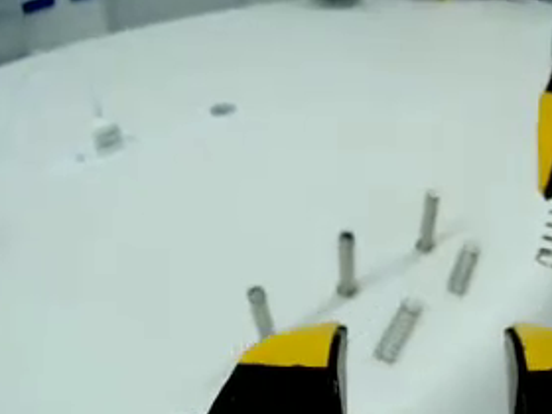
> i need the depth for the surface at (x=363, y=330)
Around 28.7 cm.
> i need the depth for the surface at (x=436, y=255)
Around 33.4 cm.
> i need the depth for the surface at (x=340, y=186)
Around 42.3 cm.
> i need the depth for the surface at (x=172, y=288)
Around 33.1 cm.
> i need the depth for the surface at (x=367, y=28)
Around 89.0 cm.
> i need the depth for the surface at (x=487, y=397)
Around 22.8 cm.
